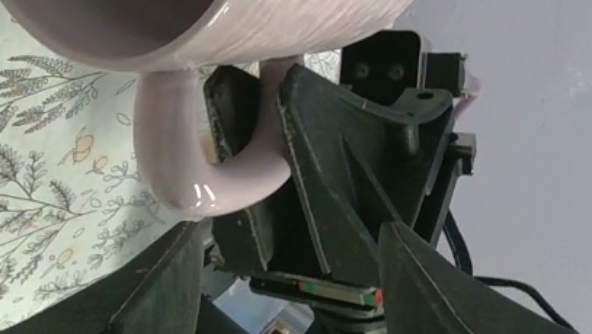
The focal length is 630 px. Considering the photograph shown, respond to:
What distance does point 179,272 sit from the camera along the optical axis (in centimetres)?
11.6

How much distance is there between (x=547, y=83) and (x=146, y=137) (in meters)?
0.480

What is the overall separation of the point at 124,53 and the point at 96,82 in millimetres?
123

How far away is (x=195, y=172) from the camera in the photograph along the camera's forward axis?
0.151m

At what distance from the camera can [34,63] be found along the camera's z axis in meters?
0.213

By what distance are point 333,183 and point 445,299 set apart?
98 millimetres

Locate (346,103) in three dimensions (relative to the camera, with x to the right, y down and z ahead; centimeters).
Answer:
(1.6, -2.0, 19.8)

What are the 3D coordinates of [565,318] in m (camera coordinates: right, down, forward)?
(0.271, 0.153, 0.629)

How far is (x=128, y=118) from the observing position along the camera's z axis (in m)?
0.280

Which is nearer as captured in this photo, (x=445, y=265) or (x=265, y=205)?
(x=445, y=265)

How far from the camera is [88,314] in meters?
0.087

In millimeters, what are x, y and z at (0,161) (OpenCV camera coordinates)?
(-108, -2, 229)

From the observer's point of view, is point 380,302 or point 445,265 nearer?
point 445,265

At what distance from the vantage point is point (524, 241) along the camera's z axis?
2.036ft

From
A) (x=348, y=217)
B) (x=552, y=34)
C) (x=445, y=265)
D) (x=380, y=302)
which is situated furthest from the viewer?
(x=552, y=34)

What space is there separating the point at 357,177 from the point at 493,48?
40.5cm

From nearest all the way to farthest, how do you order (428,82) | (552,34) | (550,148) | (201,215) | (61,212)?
1. (201,215)
2. (61,212)
3. (428,82)
4. (552,34)
5. (550,148)

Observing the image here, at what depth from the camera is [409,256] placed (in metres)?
0.113

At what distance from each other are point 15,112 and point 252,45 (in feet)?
0.406

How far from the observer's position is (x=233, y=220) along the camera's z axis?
8.27 inches

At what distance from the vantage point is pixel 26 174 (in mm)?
245

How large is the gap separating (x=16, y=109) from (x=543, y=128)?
1.553 ft

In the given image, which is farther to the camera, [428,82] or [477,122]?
[477,122]
